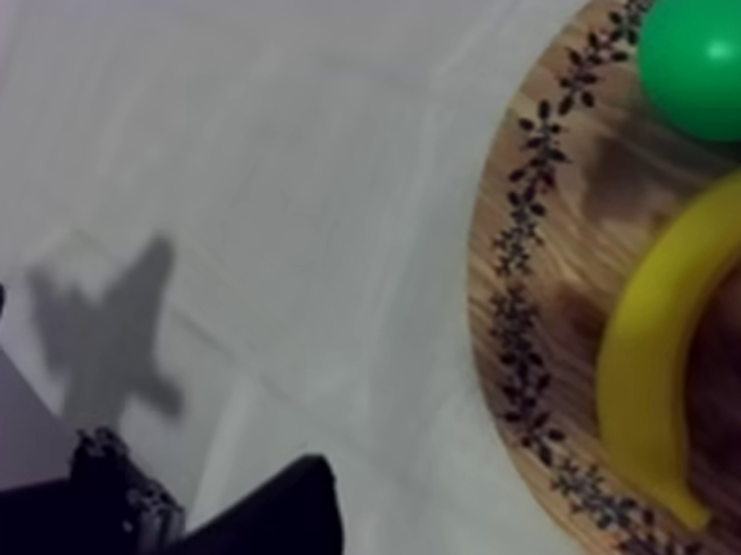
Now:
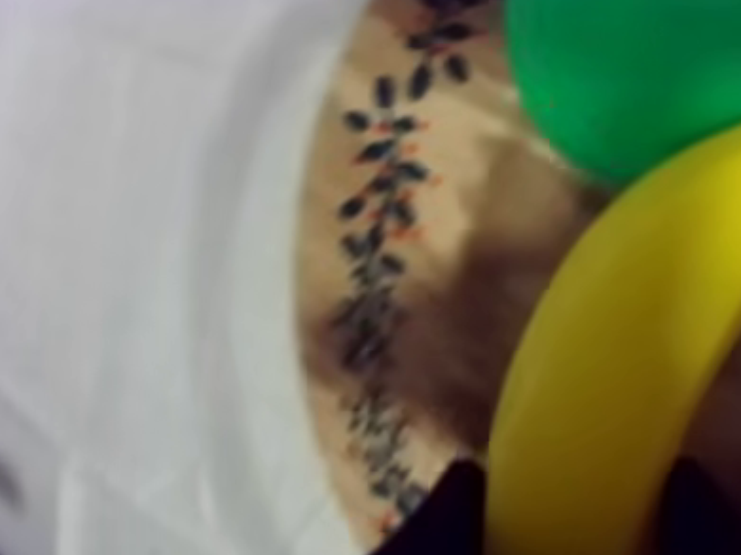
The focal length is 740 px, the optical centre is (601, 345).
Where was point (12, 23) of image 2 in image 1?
[259, 52]
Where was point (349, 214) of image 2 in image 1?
[514, 179]
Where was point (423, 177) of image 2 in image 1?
[562, 159]
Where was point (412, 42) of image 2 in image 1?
[562, 83]
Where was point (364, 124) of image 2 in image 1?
[530, 126]
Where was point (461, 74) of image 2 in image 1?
[590, 102]
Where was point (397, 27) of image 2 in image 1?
[555, 74]
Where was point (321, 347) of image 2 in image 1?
[483, 261]
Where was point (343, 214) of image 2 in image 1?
[511, 179]
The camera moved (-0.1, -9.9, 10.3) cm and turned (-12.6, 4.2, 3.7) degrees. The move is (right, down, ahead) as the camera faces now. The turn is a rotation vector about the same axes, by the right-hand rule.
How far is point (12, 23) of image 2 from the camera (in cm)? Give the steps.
Same point in image 1: (259, 52)
Lens distortion: too large to triangulate
Estimated depth ≈ 19.7 cm
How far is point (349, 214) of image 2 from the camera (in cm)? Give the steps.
Same point in image 1: (514, 179)
Lens distortion: too large to triangulate
Estimated depth ≈ 17.8 cm
